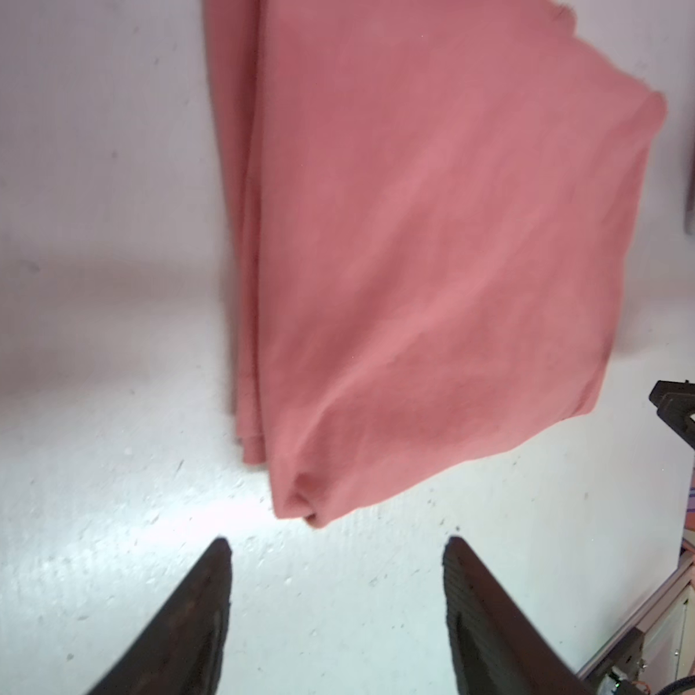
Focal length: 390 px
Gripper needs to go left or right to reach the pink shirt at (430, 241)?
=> right
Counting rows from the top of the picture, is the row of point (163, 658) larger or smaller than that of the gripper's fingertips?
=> larger
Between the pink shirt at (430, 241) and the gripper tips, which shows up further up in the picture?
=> the pink shirt at (430, 241)
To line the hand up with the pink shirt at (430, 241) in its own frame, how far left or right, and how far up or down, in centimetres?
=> right 4.0 / up 5.1
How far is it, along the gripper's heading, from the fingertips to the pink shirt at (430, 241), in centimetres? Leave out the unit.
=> 9.8
